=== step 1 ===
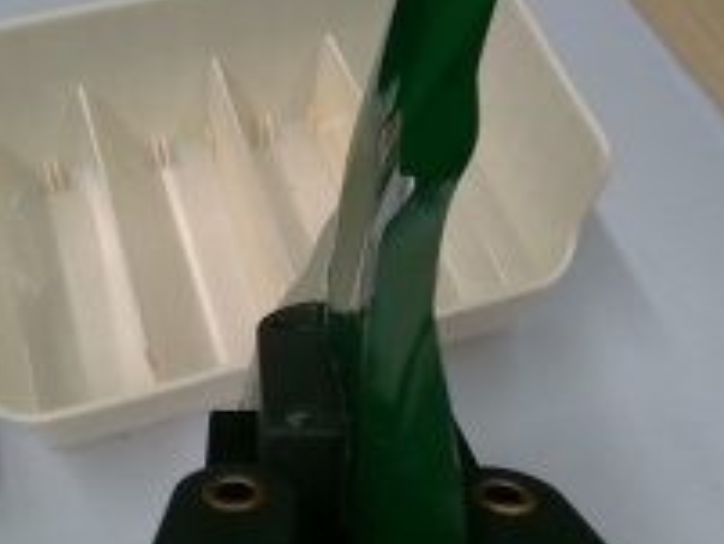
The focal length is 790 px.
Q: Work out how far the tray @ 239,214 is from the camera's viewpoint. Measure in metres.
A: 0.345 metres.
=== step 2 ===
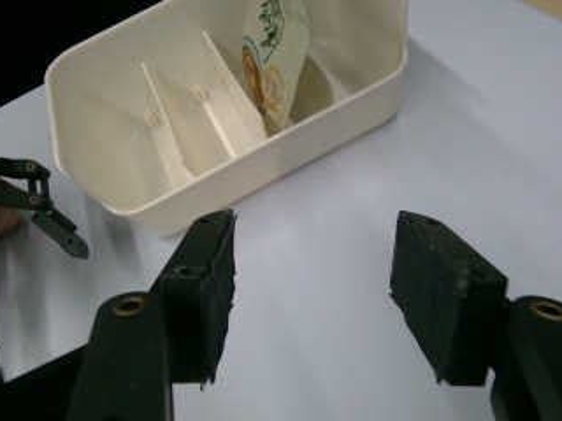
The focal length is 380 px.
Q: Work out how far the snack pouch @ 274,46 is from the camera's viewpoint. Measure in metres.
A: 0.247 metres.
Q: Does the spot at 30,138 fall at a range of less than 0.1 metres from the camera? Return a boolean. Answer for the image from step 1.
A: False
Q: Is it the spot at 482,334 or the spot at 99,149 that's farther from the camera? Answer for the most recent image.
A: The spot at 99,149.
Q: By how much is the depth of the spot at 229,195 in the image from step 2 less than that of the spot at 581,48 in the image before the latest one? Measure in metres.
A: 0.174 metres.
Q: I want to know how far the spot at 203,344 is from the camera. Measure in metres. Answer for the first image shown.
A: 0.325 metres.
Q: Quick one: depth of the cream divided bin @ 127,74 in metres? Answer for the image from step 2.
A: 0.313 metres.
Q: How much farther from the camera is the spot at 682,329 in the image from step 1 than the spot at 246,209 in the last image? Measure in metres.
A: 0.076 metres.
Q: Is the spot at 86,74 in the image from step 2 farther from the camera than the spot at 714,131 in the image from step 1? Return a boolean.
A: False
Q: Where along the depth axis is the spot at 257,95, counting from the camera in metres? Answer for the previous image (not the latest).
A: 0.357 metres.
